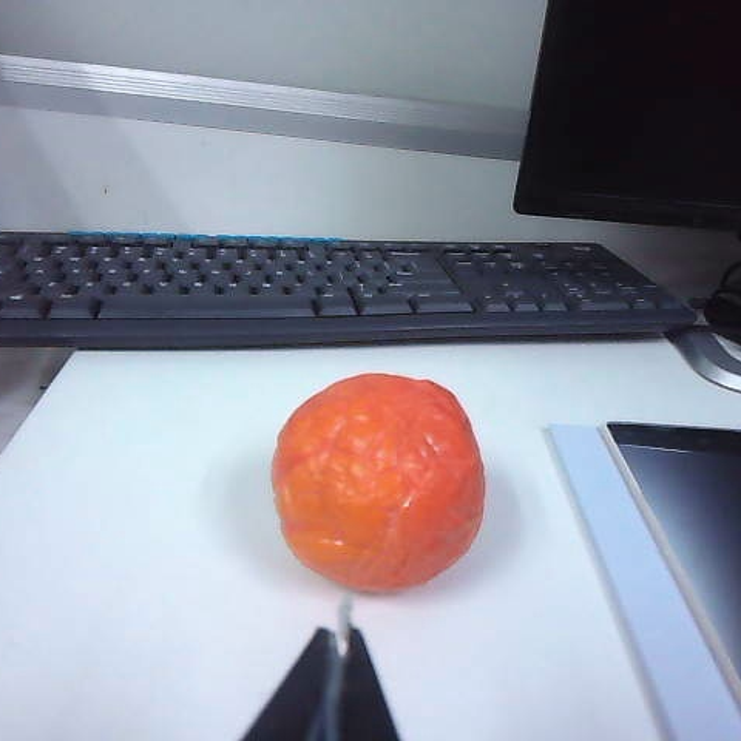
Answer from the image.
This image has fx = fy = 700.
Would taping a card over the left half of the image leave the white platform mostly uncovered?
=> No
Nudge the orange located at (380, 483) a little leftward in the picture: are the white platform and the orange located at (380, 483) then further apart or closer together?
=> Closer together
